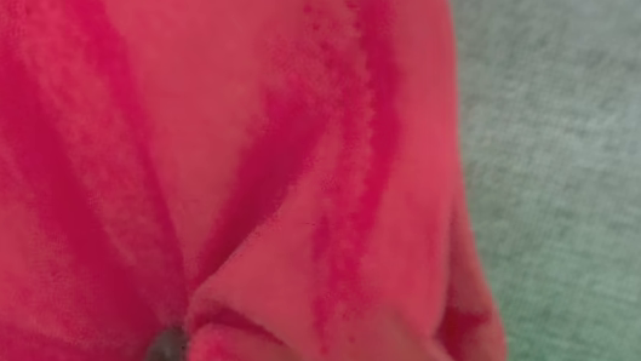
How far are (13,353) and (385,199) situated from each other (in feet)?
0.195

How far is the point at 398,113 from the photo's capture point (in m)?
0.078

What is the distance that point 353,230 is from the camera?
0.077m

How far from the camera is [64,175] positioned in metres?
0.081

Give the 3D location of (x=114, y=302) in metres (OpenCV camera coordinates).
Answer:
(-0.030, 0.018, 0.084)

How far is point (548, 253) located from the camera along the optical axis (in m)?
0.082

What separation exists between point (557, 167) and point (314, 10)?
0.035m

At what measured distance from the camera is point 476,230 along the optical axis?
3.20 inches

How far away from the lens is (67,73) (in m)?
0.079

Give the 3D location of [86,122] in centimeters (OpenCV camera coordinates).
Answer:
(-3.2, -0.8, 8.0)

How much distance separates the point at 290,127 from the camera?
0.080 metres

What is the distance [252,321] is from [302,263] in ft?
0.036

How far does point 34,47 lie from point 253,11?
31mm

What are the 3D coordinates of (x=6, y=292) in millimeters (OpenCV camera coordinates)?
(-47, 17, 82)

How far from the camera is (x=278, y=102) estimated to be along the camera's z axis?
79 millimetres

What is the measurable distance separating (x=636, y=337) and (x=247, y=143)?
0.177 ft

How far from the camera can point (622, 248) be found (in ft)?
0.268
